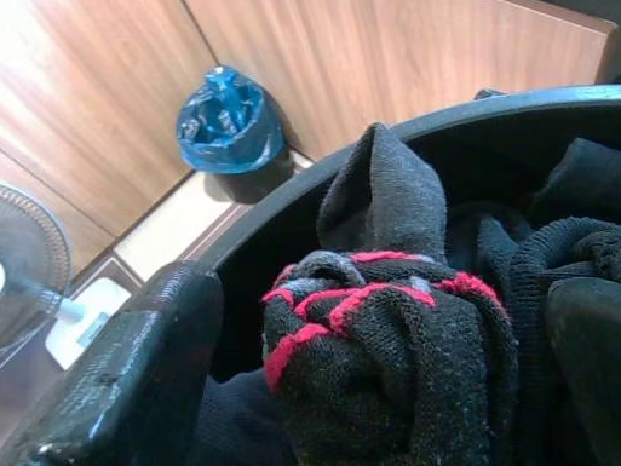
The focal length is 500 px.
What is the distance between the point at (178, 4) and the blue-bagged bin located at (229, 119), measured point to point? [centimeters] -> 26 centimeters
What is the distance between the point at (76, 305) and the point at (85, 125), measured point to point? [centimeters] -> 40 centimeters
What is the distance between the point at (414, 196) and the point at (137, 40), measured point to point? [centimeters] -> 109 centimeters
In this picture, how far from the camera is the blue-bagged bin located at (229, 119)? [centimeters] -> 119 centimeters
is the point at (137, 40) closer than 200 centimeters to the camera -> yes
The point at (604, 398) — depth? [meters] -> 0.08 meters
